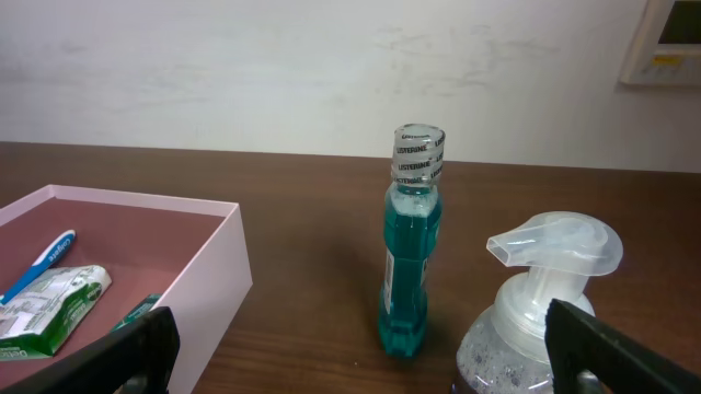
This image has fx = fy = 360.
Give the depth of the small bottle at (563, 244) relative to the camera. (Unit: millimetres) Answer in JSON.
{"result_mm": 138}
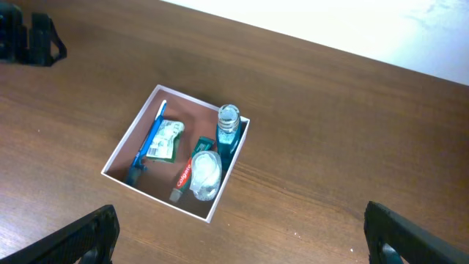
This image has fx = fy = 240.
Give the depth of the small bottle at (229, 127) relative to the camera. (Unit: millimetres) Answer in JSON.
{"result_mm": 354}
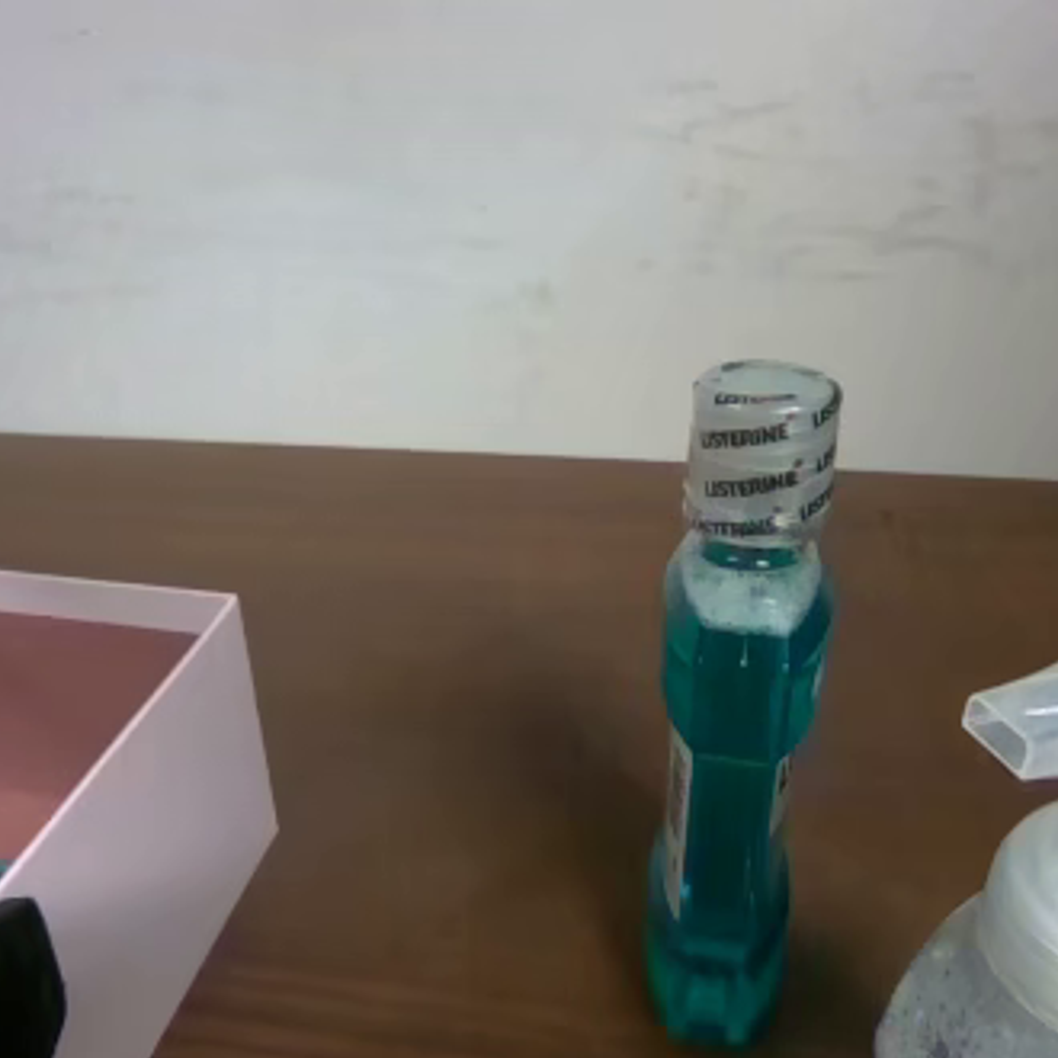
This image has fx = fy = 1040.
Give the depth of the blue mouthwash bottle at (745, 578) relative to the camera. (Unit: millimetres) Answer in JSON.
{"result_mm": 216}
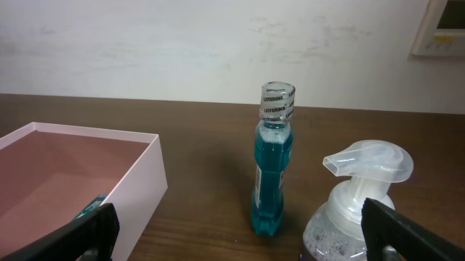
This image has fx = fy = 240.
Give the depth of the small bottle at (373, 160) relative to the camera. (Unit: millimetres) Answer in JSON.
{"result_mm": 139}
